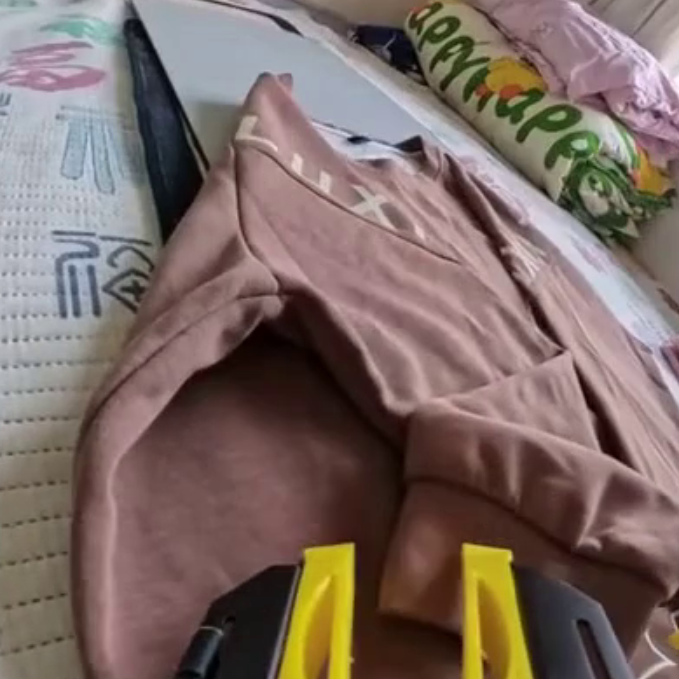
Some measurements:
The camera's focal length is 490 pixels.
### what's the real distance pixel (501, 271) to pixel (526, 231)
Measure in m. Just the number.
0.141

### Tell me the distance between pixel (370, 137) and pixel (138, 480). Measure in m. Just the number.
0.641

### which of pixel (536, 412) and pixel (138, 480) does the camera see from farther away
pixel (536, 412)

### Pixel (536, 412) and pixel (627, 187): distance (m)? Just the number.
1.652

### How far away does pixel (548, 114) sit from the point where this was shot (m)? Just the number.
1.462

